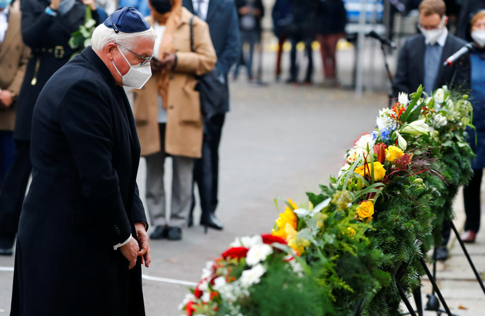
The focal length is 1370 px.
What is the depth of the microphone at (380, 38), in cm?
1160.2
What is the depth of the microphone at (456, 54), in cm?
1053.9
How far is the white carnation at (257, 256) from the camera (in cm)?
412.5
